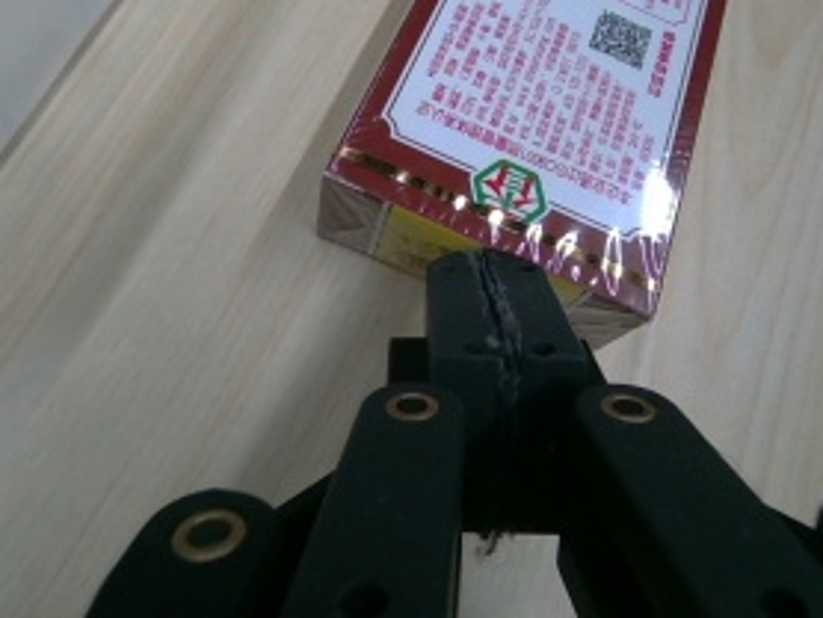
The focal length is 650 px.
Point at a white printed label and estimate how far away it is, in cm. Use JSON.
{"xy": [546, 72], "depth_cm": 12.0}
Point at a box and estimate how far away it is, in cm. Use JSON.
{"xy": [516, 146], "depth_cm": 11.4}
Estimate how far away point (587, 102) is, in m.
0.119
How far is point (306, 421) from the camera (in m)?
0.113
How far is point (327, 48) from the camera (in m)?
0.141
